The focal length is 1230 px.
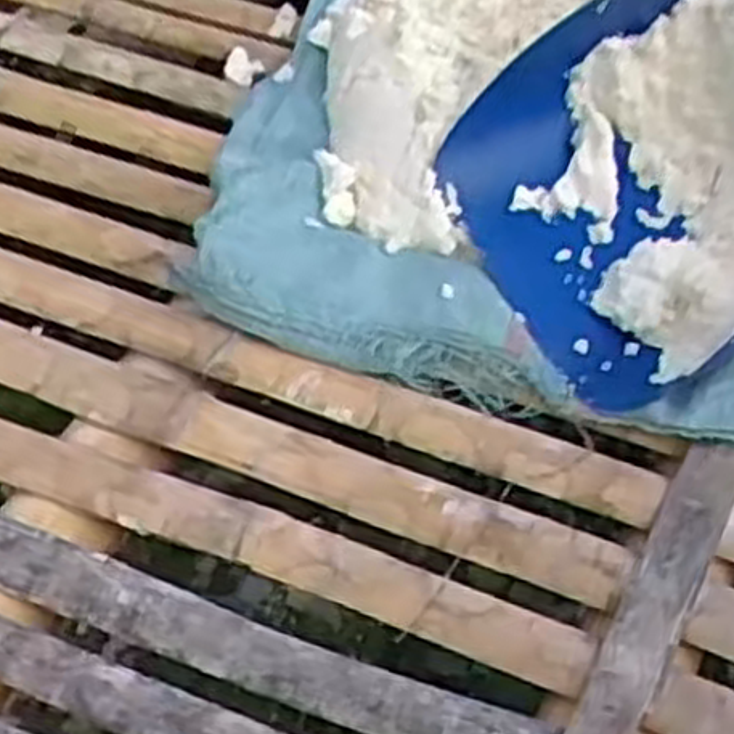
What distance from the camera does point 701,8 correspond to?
0.958 m

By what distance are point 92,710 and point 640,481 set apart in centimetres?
39.7

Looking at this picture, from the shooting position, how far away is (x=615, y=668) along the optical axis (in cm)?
74.8

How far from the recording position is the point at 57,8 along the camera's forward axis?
3.916ft

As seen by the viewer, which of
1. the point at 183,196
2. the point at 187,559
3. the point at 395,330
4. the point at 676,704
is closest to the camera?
the point at 676,704

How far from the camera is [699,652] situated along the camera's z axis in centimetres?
76.4

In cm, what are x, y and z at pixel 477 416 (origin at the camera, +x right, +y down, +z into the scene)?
(8.1, 3.6, 88.7)

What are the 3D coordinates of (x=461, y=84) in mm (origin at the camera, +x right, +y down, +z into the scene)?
(78, -229, 1016)

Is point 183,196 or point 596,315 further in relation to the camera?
point 183,196

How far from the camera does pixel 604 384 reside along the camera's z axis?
2.892 feet

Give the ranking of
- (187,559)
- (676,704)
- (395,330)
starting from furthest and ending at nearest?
1. (395,330)
2. (187,559)
3. (676,704)

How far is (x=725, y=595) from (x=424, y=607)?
0.200m

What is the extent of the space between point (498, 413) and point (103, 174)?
1.276 feet

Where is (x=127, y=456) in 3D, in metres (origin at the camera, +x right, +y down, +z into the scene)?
(-0.170, 0.065, 0.884)

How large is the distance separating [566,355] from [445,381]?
0.302 ft

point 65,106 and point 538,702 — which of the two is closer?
point 538,702

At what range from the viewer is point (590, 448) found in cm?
86.5

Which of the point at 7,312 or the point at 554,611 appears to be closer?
the point at 554,611

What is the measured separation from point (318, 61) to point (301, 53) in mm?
43

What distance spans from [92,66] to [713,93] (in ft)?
1.829

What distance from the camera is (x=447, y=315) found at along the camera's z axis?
912mm

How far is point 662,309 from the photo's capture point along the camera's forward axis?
2.919 ft

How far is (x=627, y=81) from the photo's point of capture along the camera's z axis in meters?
0.984
